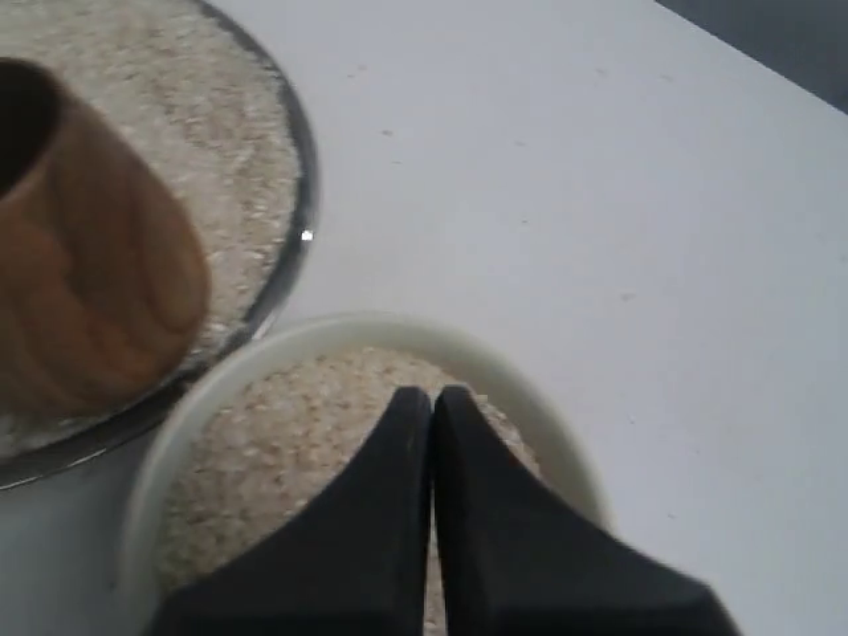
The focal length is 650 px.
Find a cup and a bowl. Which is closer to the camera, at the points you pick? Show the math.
Cup: at (93, 265), depth ~ 14.5 cm
Bowl: at (174, 424), depth ~ 17.4 cm
Comparison: 14.5 < 17.4
Answer: cup
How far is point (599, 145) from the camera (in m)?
0.333
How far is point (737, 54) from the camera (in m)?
0.391
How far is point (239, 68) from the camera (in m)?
0.265
